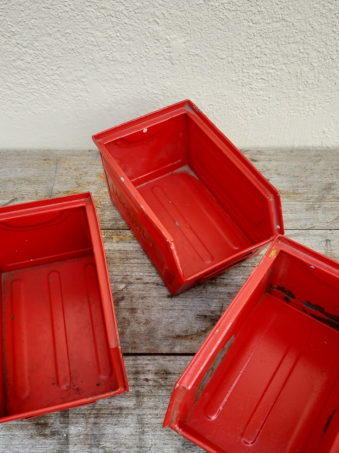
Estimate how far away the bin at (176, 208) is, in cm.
61.7
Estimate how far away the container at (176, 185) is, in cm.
61.7
